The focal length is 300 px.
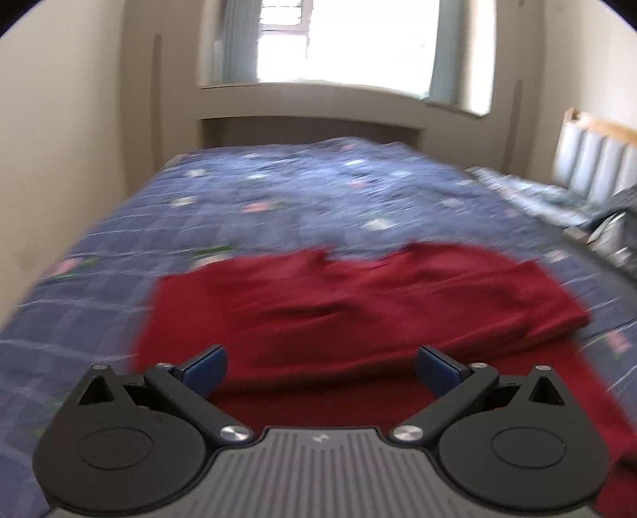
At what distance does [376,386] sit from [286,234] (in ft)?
0.884

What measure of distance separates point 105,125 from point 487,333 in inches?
75.17

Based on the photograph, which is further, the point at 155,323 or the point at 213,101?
the point at 213,101

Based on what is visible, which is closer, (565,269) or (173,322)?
(173,322)

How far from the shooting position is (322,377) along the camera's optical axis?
0.190 meters

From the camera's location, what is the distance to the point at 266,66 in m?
1.764

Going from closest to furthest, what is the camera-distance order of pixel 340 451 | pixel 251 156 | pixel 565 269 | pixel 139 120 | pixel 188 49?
pixel 340 451 → pixel 565 269 → pixel 251 156 → pixel 188 49 → pixel 139 120

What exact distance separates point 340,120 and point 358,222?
1485 millimetres

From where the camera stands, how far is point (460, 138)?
1.673 meters

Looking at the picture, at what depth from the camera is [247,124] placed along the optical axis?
1.658 meters

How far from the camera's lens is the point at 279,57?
1750 millimetres

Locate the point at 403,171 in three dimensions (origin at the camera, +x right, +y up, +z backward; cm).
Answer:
(22.7, 29.6, -77.8)

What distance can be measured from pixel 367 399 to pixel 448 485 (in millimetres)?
153

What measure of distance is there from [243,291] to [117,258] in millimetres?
213

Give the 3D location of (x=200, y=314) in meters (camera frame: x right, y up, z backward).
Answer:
(-0.104, -0.032, -0.237)

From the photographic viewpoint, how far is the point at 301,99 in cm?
147.2

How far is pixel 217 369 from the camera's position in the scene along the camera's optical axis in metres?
0.125

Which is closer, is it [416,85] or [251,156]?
[251,156]

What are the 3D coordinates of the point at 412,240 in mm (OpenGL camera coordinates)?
(130, 53, -416)

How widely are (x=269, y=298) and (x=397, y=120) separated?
5.657 feet

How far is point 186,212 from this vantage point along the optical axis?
464 millimetres

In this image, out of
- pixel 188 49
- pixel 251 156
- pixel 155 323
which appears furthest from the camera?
pixel 188 49

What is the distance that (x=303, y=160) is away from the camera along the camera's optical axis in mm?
866
